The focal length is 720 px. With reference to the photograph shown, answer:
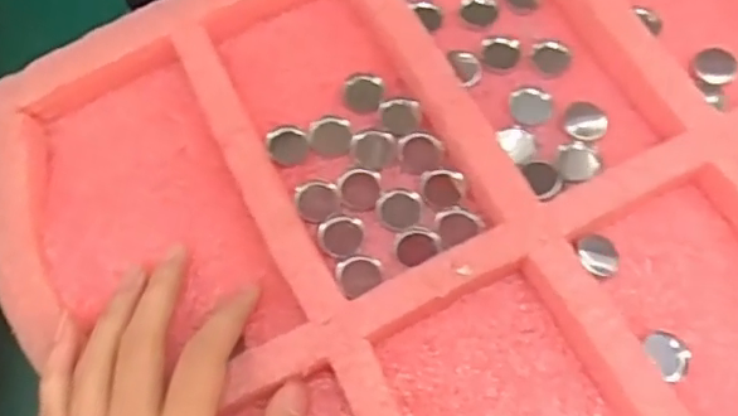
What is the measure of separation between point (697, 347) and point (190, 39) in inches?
9.30

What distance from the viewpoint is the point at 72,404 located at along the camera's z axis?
0.237 m

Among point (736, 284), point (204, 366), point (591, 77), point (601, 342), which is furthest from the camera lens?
point (591, 77)

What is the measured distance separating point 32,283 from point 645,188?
9.41 inches

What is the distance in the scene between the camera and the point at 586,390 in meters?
0.271

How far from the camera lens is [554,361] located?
0.899 feet

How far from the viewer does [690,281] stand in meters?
0.289

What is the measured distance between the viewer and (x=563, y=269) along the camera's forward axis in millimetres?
271

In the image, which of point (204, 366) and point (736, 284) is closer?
point (204, 366)

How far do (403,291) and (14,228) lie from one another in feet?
0.514

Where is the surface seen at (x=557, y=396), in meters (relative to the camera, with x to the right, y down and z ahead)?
(0.068, 0.069, 0.269)

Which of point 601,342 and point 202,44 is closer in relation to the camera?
point 601,342

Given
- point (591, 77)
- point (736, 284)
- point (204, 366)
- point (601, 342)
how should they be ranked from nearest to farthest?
point (204, 366) → point (601, 342) → point (736, 284) → point (591, 77)

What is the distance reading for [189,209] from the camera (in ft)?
0.949

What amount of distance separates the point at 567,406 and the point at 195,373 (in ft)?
0.442

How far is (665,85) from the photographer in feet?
1.003

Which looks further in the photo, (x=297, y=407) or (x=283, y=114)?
(x=283, y=114)

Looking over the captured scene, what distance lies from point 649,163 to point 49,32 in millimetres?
276

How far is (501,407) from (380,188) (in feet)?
0.318

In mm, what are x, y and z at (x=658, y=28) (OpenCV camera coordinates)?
(126, -78, 327)

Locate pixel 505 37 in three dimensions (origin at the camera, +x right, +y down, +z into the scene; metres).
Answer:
(0.060, -0.075, 0.323)

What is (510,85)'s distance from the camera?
0.317 m

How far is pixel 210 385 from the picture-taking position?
9.25 inches
